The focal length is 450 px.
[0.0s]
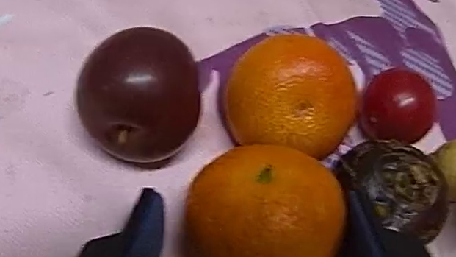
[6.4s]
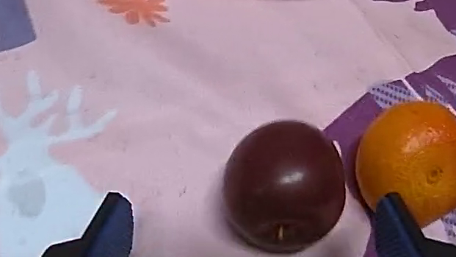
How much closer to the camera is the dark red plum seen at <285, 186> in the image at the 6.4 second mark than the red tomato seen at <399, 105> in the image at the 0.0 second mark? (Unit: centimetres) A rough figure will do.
3
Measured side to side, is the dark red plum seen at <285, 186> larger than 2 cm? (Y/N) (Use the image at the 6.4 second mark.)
Y.
